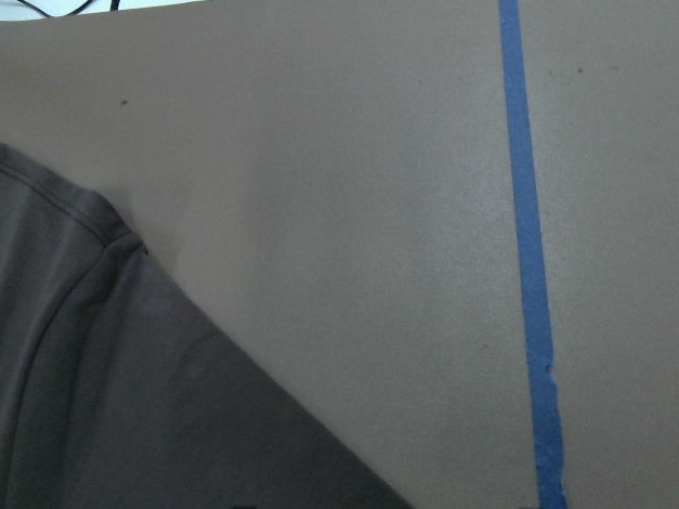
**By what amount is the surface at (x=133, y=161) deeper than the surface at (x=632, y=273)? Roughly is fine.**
0.07 metres

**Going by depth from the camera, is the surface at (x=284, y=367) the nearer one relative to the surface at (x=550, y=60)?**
yes

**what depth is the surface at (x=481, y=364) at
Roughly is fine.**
0.20 metres

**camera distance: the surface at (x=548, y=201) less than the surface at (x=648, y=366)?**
no

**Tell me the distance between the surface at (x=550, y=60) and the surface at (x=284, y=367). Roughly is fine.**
0.20 metres

